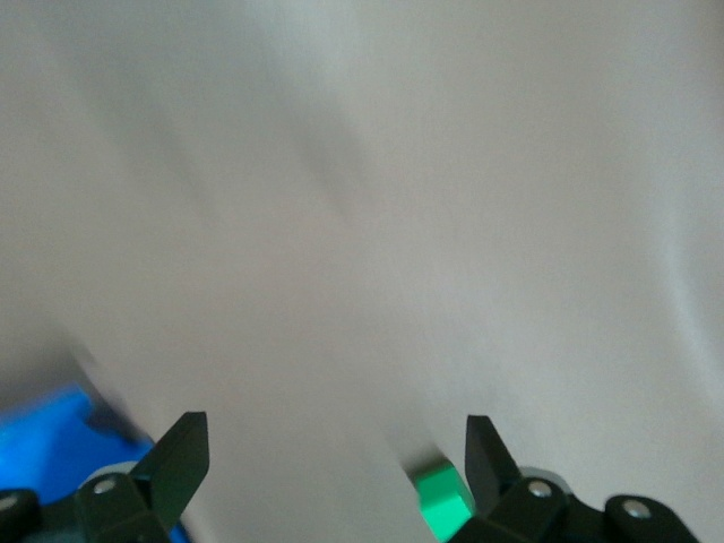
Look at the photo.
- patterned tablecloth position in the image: patterned tablecloth not visible
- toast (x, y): not visible
- camera-to-green cube distance: 343 mm
